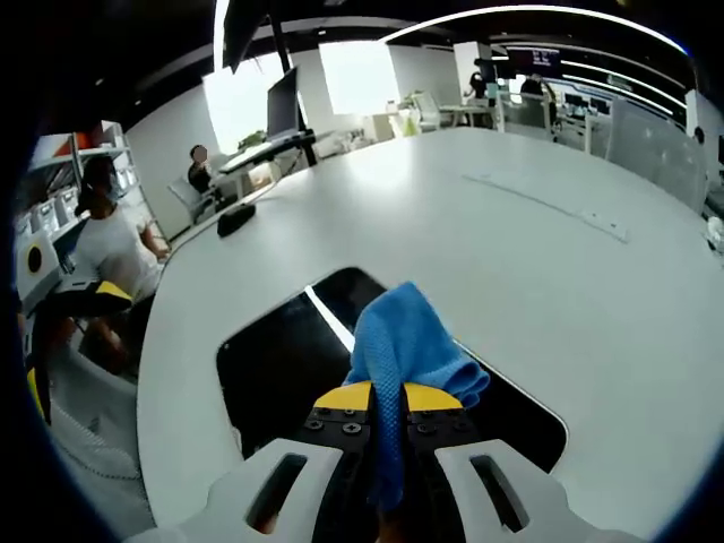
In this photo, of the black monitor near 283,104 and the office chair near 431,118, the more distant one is the office chair.
